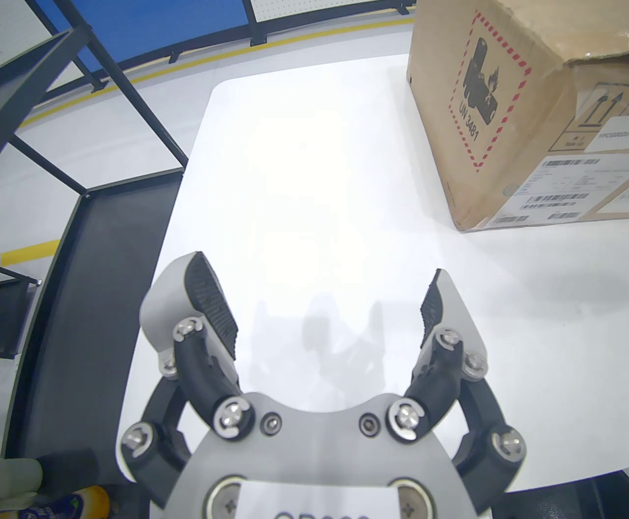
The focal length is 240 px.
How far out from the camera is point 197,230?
297mm

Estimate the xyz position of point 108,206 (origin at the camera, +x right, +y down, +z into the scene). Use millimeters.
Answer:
(-616, -155, 649)

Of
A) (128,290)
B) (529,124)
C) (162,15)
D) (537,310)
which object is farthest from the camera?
(162,15)

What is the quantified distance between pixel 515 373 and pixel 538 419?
40 mm

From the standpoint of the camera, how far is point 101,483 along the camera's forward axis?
1.200 ft

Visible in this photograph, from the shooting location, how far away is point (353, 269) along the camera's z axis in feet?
0.822

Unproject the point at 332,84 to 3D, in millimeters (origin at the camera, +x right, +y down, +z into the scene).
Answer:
(20, -299, 388)

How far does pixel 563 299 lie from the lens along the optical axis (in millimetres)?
211

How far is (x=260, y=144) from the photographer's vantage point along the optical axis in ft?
1.144

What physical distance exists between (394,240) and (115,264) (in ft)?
2.193

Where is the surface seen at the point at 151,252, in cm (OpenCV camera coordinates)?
(-41.5, -1.9, 55.9)

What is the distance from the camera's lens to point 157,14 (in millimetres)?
1506

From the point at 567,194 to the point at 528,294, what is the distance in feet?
0.319

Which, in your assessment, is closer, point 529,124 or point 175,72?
point 529,124

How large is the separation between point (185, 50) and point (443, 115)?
98.60 inches

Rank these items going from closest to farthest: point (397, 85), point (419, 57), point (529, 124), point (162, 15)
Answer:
1. point (529, 124)
2. point (419, 57)
3. point (397, 85)
4. point (162, 15)

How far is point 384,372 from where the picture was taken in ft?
0.678

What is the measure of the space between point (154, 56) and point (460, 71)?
2.583 metres

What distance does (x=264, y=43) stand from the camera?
1745mm

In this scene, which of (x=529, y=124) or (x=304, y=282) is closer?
(x=529, y=124)

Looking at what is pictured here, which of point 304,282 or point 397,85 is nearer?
point 304,282

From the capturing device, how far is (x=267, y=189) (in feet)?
1.019

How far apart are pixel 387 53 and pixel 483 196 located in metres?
1.883
